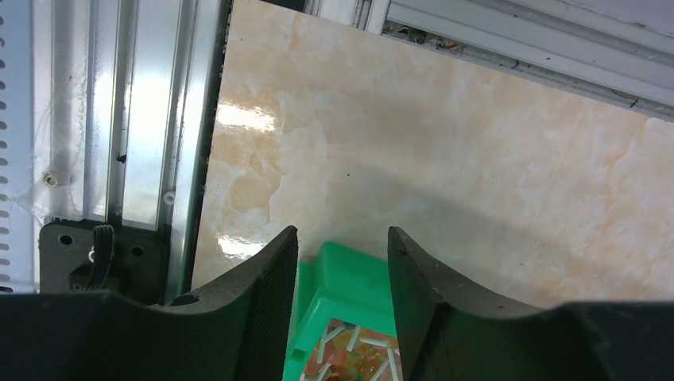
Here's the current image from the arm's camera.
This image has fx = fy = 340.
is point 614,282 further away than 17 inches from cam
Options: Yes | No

No

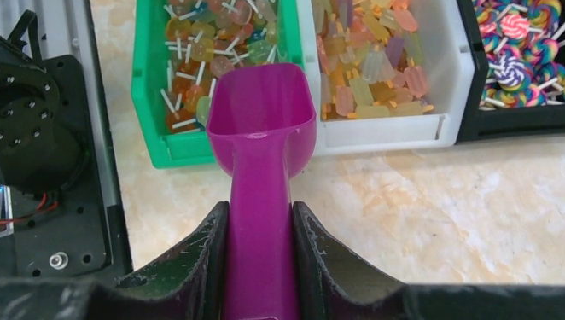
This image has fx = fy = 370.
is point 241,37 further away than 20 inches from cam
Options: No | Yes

No

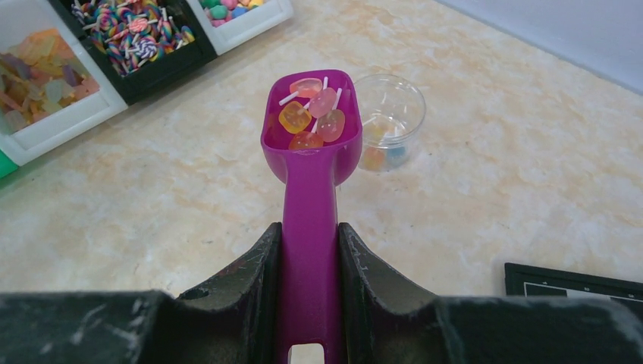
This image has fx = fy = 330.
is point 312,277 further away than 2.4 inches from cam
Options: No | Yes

Yes

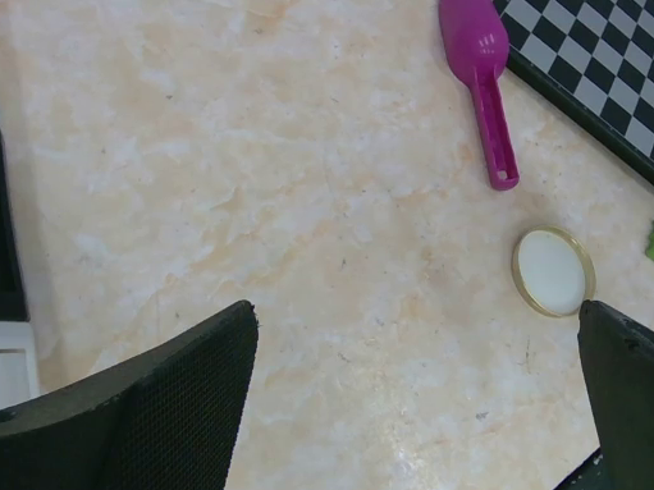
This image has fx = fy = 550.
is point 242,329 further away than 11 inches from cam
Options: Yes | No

No

